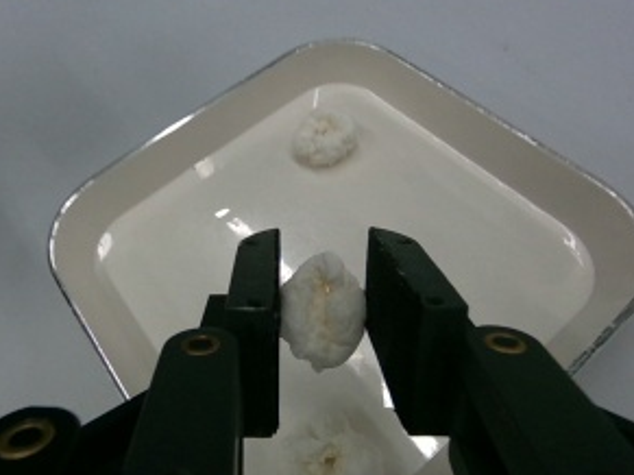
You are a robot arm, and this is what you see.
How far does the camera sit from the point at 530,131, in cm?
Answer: The point at 530,131 sits about 18.7 cm away.
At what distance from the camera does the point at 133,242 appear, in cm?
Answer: Depth: 17.3 cm.
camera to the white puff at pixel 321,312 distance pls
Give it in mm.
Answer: About 94 mm from the camera.
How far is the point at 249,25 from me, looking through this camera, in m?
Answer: About 0.240 m.
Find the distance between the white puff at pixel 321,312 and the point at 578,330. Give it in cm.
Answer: Best guess: 8.5 cm.
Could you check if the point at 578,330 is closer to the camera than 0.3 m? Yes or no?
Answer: Yes
